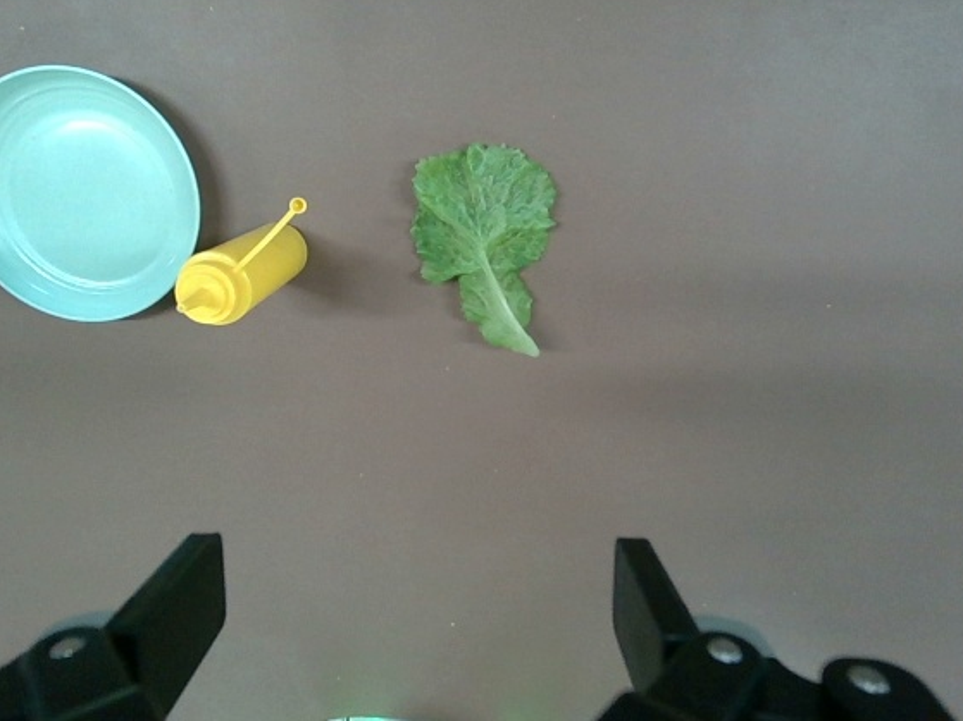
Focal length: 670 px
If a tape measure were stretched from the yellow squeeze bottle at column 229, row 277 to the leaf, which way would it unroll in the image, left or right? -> right
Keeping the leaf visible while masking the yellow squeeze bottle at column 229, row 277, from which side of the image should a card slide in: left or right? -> left
